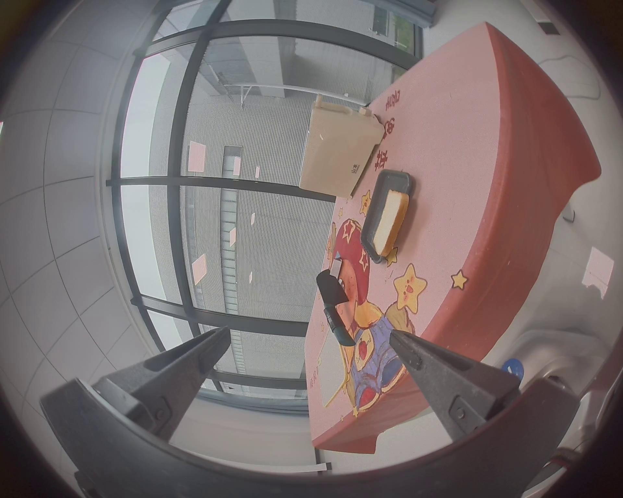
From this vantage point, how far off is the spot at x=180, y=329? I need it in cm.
181cm
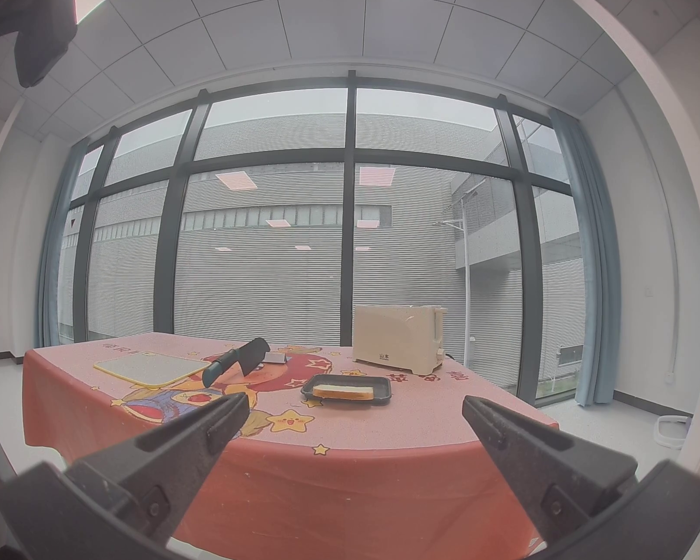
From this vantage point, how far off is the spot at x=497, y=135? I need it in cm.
158cm
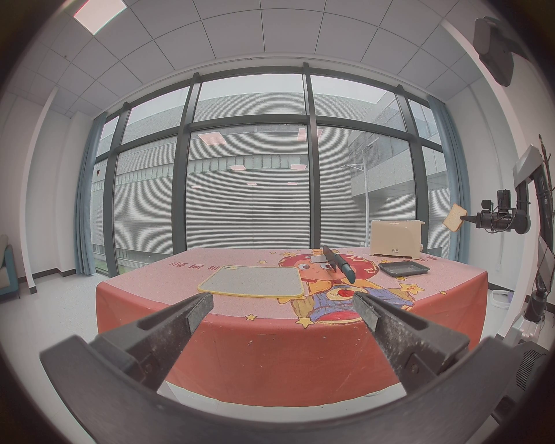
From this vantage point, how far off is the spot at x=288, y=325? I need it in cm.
22cm
